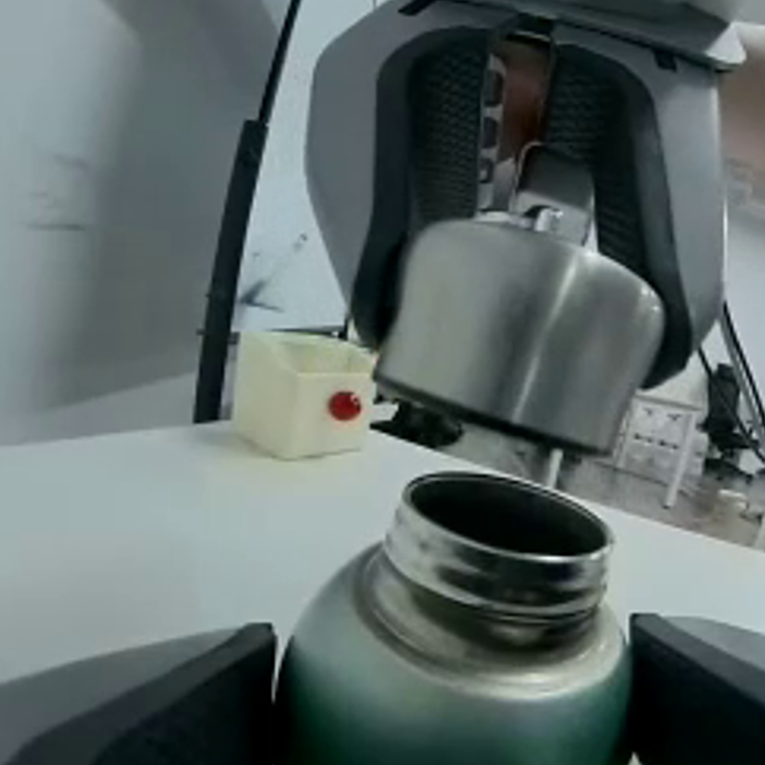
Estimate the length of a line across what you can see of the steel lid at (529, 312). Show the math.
Actual size ≈ 3.1 cm
Edges: (492, 425), (554, 239)
Size in pixels = √((554 − 492)² + (425 − 239)²) = 196 px
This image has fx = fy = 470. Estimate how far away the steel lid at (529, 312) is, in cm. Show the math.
Depth = focal length × actual size ÷ size in pixels = 470 × 3.1 ÷ 196 = 7.4 cm
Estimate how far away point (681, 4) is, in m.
0.114
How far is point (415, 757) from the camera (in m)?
0.069
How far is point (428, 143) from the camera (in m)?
0.141
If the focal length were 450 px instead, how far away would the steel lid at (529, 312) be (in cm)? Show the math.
Depth = focal length × actual size ÷ size in pixels = 450 × 3.1 ÷ 196 = 7.1 cm
